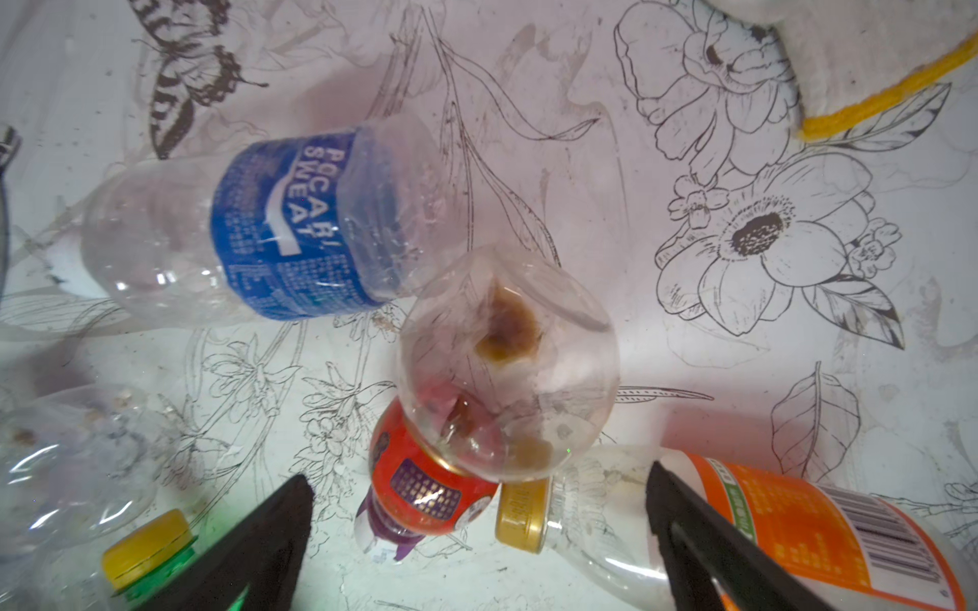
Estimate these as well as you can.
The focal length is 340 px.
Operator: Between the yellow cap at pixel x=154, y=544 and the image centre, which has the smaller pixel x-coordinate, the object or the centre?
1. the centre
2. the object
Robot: 2
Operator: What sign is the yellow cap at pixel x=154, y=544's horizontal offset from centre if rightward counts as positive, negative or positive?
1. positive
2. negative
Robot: 2
